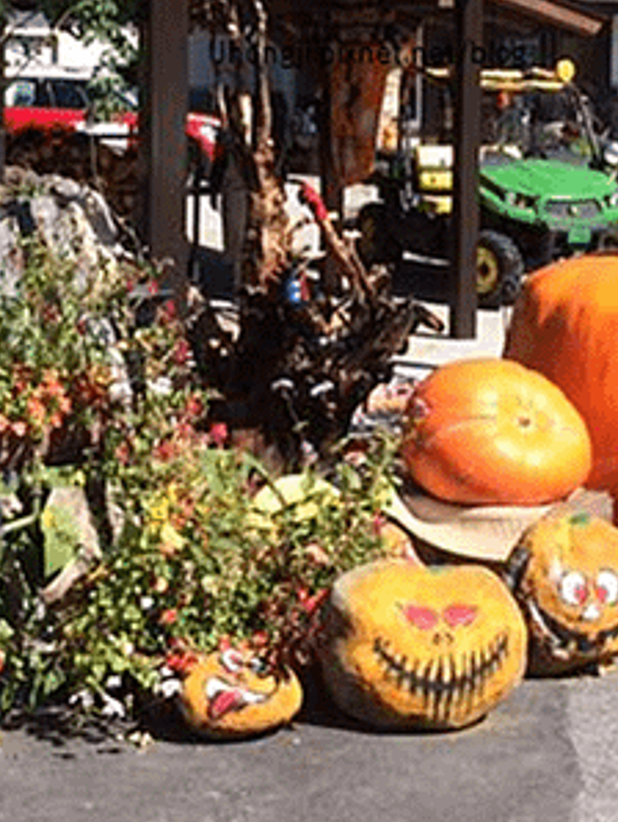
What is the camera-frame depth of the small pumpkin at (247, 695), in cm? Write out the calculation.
Edges: (176, 695), (304, 695)
Physical size parallel to the image plane ≈ 33.1 cm
Apparent size = 304 − 176 = 128 px
Focal length ≈ 1860 px
Distance from the camera = focal length × physical size / apparent size = 1860 × 33.1 / 128 = 481.0 cm
